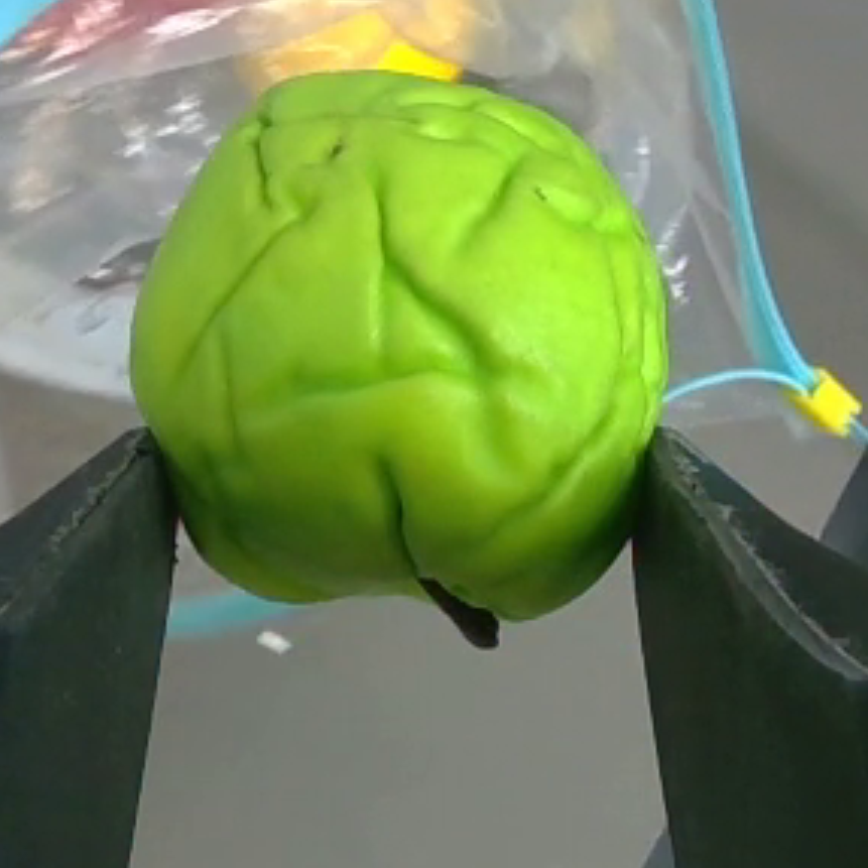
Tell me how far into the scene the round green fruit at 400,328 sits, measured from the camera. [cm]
12.3cm.
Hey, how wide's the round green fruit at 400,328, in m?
0.062m.
